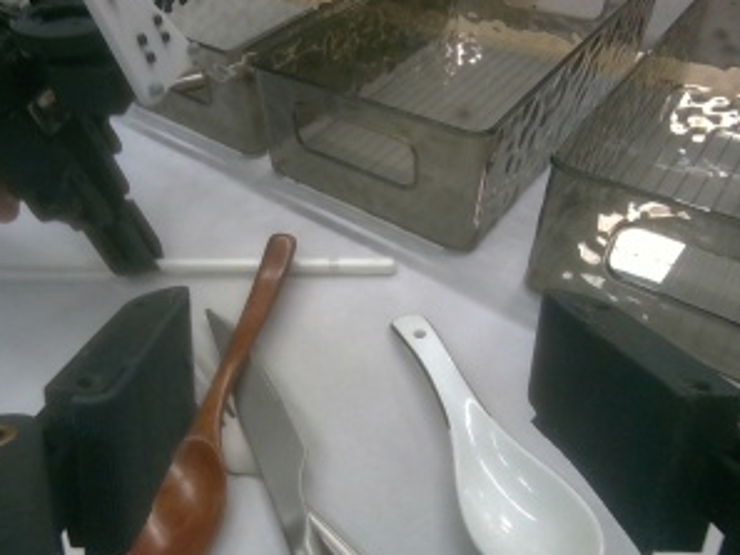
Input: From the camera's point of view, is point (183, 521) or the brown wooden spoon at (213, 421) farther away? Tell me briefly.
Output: Probably the brown wooden spoon at (213, 421).
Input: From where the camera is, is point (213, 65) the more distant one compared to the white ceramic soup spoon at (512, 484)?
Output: Yes.
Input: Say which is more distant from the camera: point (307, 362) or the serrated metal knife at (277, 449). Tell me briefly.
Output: Point (307, 362) is more distant.
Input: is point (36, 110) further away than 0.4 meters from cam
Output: No.
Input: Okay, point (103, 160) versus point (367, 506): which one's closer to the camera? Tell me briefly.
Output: Point (367, 506), it seems.
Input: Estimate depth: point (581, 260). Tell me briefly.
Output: Roughly 0.254 meters.
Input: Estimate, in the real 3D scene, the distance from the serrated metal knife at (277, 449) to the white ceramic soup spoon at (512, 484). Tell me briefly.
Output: 0.090 meters
